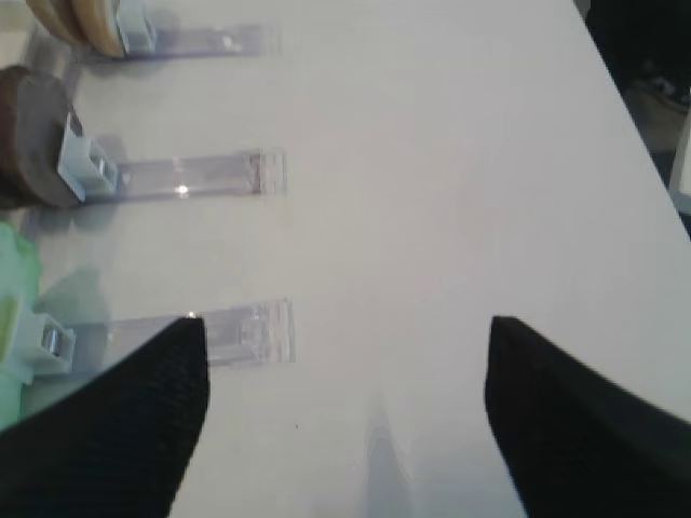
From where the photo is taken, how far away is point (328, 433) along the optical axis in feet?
0.955

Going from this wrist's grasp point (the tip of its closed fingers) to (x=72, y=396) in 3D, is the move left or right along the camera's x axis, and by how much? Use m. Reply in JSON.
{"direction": "left", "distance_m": 0.043}

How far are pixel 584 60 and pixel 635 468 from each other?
0.456m

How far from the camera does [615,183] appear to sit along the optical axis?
0.382 m

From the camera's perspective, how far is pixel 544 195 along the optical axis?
37.6cm

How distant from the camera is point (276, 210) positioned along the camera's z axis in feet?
1.204

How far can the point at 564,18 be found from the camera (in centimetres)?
48.0

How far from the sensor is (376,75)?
43.9 cm

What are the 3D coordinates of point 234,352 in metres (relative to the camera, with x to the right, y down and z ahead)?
(-0.068, 0.065, 0.314)

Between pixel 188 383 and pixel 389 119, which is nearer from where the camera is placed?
pixel 188 383

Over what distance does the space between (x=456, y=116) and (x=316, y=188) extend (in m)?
0.129

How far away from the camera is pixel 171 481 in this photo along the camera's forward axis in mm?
101

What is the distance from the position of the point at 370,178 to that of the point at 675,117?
141.1 centimetres

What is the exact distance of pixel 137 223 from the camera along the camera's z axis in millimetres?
360

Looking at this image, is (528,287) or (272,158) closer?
(528,287)

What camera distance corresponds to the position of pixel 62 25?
0.390 m

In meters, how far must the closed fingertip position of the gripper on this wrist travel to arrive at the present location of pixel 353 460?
0.186

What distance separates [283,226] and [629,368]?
0.232 metres

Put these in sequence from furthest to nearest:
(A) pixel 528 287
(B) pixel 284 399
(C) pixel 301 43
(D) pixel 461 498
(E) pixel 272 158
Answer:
(C) pixel 301 43, (E) pixel 272 158, (A) pixel 528 287, (B) pixel 284 399, (D) pixel 461 498

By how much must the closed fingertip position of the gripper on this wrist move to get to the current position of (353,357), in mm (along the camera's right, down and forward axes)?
(3, 43, 191)

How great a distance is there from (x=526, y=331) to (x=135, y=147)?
358 mm

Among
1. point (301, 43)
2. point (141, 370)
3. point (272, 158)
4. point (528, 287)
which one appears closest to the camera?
point (141, 370)

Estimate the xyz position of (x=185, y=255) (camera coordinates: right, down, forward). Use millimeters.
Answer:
(-108, 8, 348)

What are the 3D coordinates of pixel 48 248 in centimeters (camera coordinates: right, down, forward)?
(-19.7, 0.4, 34.9)

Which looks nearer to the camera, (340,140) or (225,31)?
(340,140)

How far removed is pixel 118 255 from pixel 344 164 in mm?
168

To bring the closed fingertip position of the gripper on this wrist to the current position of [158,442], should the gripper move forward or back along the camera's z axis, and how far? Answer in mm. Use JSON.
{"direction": "back", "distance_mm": 28}
